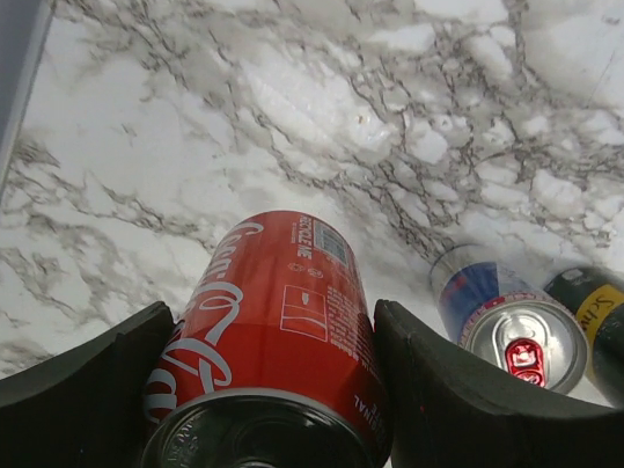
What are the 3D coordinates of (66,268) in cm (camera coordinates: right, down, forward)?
(-20.4, 2.8, 36.7)

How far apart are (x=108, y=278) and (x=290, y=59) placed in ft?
0.730

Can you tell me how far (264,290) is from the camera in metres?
0.127

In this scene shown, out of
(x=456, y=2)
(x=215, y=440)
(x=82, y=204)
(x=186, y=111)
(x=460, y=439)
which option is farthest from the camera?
(x=82, y=204)

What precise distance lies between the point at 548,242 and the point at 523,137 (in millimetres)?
74

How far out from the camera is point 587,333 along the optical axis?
24.2 centimetres

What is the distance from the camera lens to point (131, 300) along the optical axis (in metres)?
0.364

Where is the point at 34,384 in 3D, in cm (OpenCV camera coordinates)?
(-5.0, 2.7, 7.8)

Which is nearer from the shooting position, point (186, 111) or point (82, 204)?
point (186, 111)

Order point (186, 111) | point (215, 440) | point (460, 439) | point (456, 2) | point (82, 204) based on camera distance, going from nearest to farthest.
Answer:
point (460, 439), point (215, 440), point (456, 2), point (186, 111), point (82, 204)

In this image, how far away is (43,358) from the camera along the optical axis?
1.260 ft

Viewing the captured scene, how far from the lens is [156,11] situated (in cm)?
32.5

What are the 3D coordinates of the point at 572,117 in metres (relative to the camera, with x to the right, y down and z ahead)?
(0.168, -0.075, 0.302)

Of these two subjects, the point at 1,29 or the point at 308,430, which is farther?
the point at 1,29

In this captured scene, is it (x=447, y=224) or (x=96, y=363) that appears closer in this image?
(x=96, y=363)

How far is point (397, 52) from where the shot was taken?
1.014 feet

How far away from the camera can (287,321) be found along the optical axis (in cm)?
11.4

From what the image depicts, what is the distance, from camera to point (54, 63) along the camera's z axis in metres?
0.340

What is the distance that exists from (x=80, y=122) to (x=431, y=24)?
26.4cm

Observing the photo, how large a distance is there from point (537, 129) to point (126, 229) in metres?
0.306

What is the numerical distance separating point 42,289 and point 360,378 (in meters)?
0.357

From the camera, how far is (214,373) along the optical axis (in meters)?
0.101

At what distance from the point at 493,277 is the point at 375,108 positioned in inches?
5.85
